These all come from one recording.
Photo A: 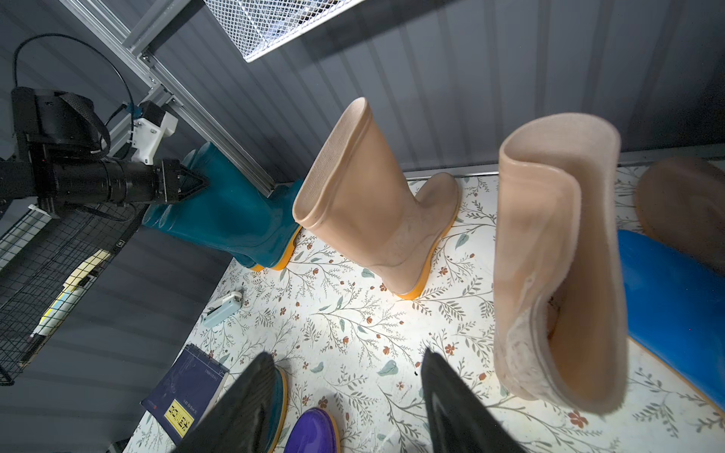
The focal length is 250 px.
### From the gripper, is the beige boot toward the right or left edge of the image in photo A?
Right

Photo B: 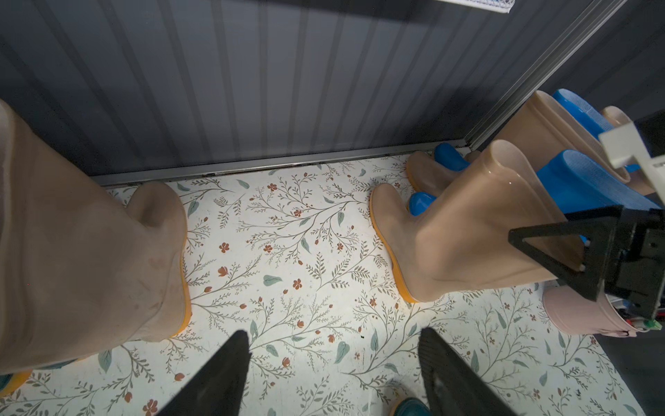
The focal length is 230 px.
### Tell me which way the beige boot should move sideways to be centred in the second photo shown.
Left

